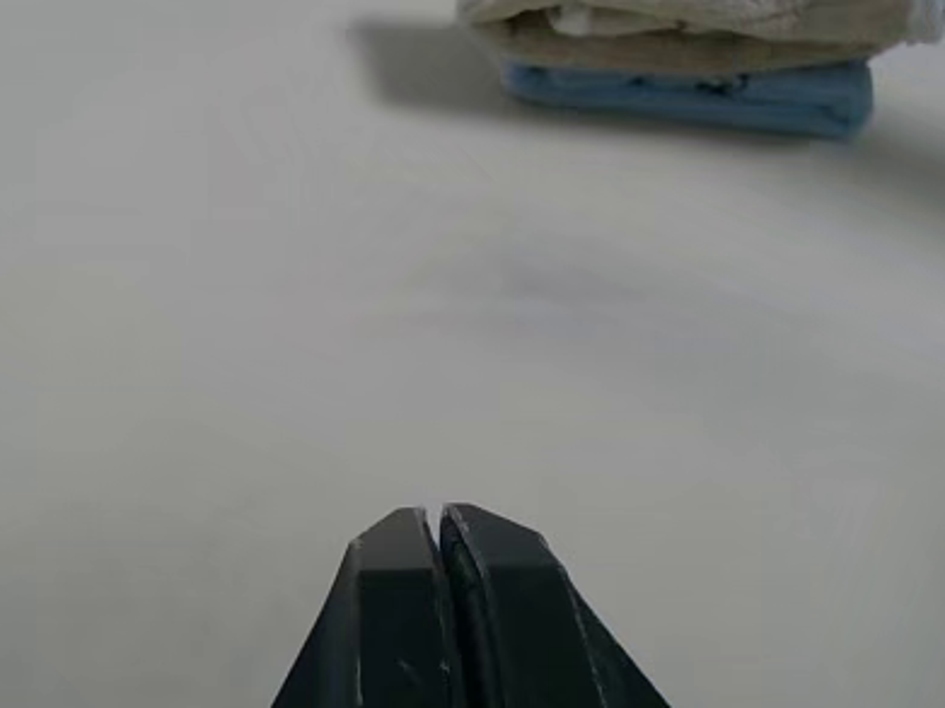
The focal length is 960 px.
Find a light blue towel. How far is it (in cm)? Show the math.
Pixel: (690, 97)
Edge pixels: (518, 100), (873, 100)
Size in the image = 873 − 518 = 355 px
True size ≈ 13.7 cm
Depth = focal length × true size ÷ size in the image = 960 × 13.7 ÷ 355 = 37.0 cm
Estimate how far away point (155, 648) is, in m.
0.153
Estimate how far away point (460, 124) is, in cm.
35.9
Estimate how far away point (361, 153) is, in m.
0.332
